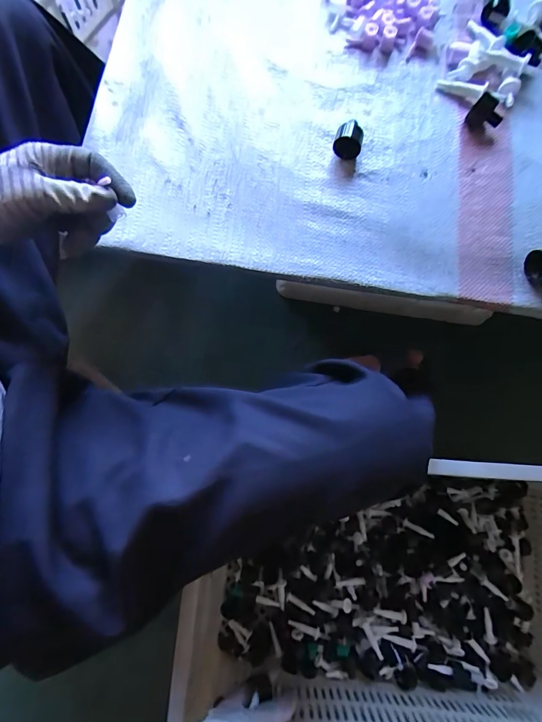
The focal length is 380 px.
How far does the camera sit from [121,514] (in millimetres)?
307

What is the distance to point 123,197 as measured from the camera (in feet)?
1.10

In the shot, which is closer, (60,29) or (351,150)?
(351,150)

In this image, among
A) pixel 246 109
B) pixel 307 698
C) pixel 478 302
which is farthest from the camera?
pixel 307 698

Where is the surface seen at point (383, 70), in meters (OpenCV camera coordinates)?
(0.136, -0.351, 0.453)

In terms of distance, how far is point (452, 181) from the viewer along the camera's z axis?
1.377ft

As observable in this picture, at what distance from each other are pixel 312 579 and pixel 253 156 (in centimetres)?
69.9

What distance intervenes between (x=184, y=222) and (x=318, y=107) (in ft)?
0.68

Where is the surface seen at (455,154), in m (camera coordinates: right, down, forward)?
(0.210, -0.236, 0.428)

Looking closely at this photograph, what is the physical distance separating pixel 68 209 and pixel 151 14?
12.88 inches

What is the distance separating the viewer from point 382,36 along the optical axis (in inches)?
17.66

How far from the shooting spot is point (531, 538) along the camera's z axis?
2.345ft

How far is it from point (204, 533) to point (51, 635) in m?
0.15

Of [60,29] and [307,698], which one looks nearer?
[60,29]

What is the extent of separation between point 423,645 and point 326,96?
0.86 meters

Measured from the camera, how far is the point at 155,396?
1.379ft

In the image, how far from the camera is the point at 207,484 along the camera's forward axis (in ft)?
1.00

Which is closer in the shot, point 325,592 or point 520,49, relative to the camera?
point 520,49

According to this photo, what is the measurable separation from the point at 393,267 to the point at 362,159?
13.2 centimetres

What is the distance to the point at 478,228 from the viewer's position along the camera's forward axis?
40.9 centimetres

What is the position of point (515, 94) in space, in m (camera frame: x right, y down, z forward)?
(0.281, -0.306, 0.432)

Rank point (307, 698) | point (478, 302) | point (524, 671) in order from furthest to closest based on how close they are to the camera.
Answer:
point (524, 671) > point (307, 698) > point (478, 302)

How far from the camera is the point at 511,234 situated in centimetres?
40.7
